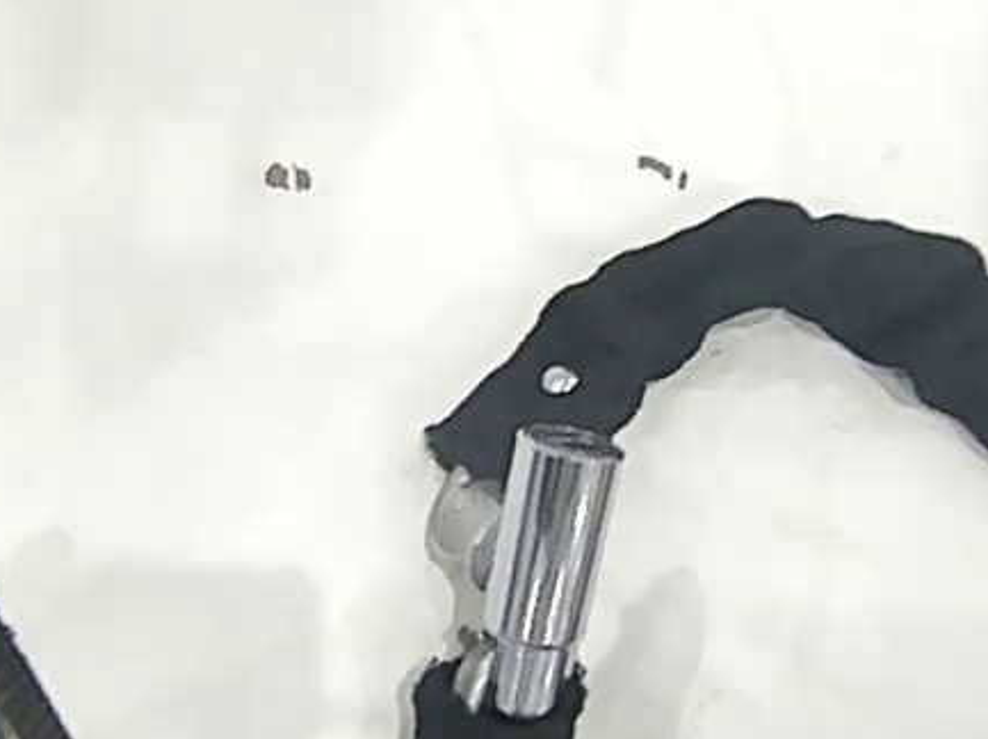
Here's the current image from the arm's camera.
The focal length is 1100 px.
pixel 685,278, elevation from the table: 1.9cm
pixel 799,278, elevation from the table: 1.7cm
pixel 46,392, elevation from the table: 0.0cm
